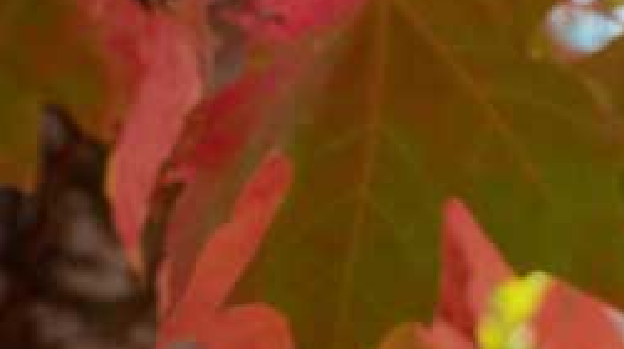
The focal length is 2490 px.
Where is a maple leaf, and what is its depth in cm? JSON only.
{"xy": [412, 154], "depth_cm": 45.3}
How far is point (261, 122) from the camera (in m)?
0.44
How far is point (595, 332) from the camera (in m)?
0.69
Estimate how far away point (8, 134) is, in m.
0.51
